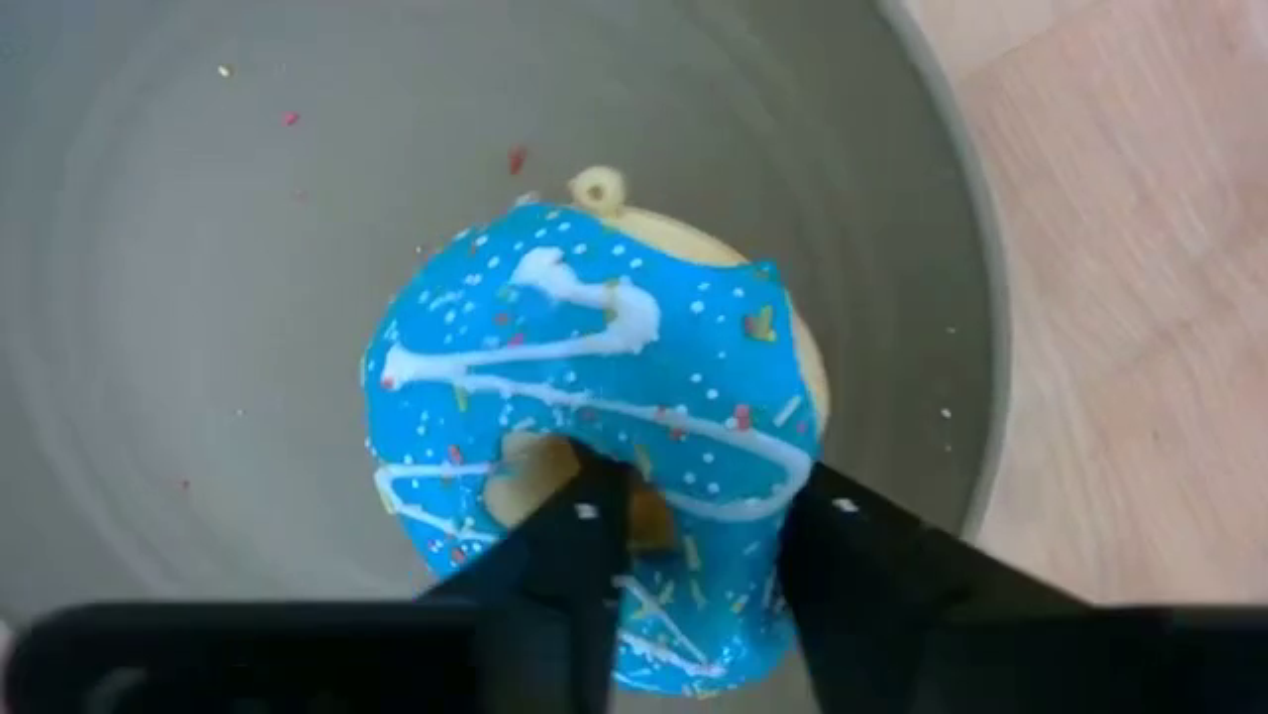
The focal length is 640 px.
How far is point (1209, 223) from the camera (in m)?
0.113
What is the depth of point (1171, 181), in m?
0.111
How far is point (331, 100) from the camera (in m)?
0.113
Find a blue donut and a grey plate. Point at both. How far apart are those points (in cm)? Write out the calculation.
Blue donut: pixel (593, 415), depth ≈ 8.7 cm
Grey plate: pixel (199, 298), depth ≈ 12.6 cm
Offset across the image ≈ 8.3 cm
Depth offset = 12.6 - 8.7 = 3.9 cm
Straight-line distance = sqrt(offset across the image^2 + depth offset^2) = sqrt(8.3^2 + 3.9^2) = 9.2 cm
